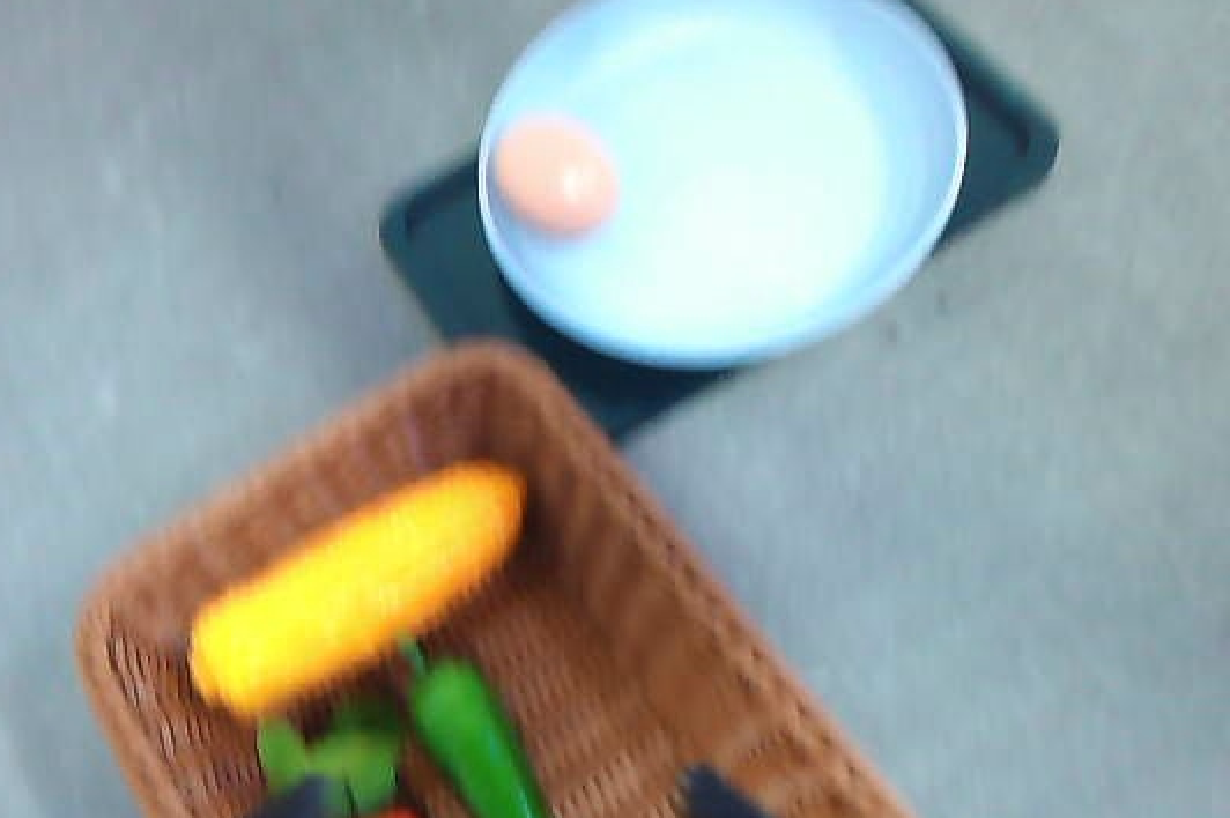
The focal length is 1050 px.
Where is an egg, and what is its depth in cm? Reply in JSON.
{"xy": [553, 169], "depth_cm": 44.9}
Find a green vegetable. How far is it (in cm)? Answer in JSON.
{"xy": [468, 731], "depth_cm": 35.8}
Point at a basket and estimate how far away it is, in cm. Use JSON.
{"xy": [632, 673], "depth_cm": 38.8}
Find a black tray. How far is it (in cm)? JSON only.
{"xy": [431, 222], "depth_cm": 49.9}
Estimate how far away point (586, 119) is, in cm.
49.7
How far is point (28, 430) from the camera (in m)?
0.495
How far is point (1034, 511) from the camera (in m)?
0.404
